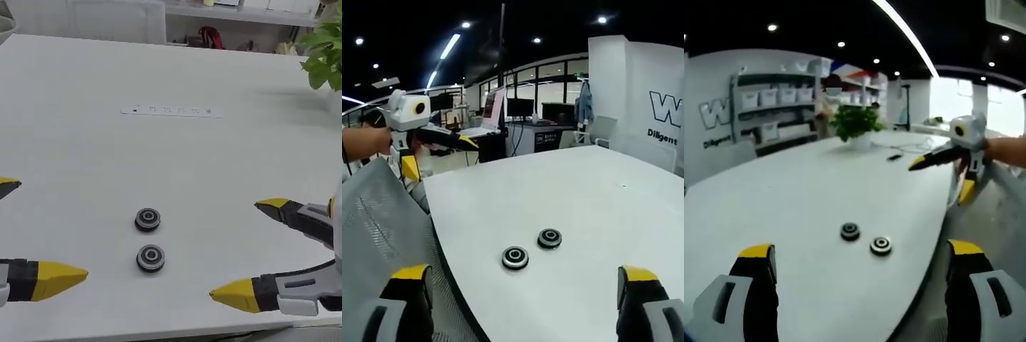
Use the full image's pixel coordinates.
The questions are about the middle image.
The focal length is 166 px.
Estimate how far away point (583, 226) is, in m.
0.342
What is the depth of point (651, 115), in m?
1.682
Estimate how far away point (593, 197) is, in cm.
45.0
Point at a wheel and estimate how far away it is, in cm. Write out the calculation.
Location: (515, 258)
Opposite edges: (502, 261), (528, 254)
Span in pixels = sqrt((528 - 502)^2 + (261 - 254)^2) = 27 px
Physical span: about 4.1 cm
Depth = focal length * physical span / span in pixels = 166 * 4.1 / 27 = 25.2 cm
